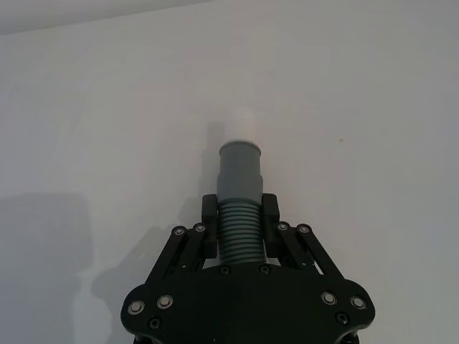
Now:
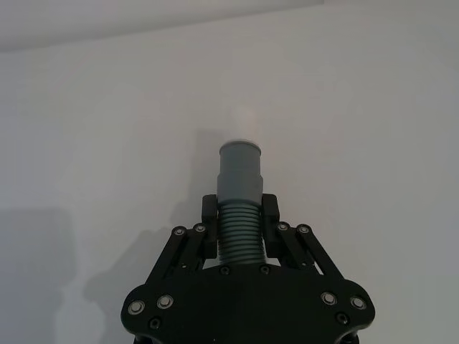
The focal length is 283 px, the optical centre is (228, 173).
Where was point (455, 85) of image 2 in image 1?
out of view
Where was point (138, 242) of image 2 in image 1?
[144, 239]
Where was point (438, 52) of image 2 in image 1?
out of view
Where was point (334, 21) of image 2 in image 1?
out of view
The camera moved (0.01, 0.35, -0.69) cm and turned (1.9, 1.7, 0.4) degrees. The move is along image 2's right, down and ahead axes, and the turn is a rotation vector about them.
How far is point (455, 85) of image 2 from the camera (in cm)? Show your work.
In image 1: out of view, so can't triangulate
Depth ≈ 27.5 cm
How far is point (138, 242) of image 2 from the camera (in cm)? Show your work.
In image 1: (144, 239)
Lens distortion: small
Corrected for the turn = (144, 239) rotated by (-1.9, -1.7, -0.4) degrees = (135, 250)
Disparity in y = 250 - 242 = 8 px, too small to triangulate
Depth ≈ 19.6 cm
